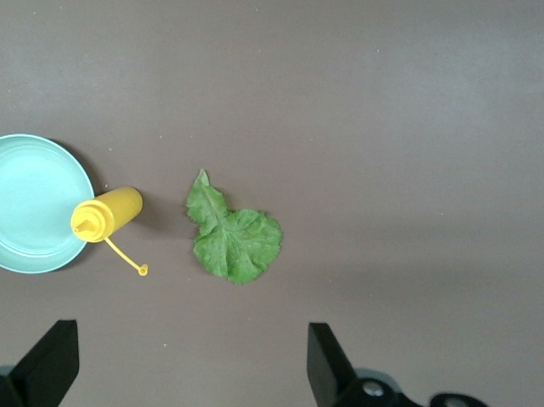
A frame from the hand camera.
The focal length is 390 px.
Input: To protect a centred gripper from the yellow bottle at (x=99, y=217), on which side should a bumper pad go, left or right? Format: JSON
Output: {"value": "left"}
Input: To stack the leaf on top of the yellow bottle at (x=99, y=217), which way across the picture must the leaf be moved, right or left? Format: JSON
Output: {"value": "left"}
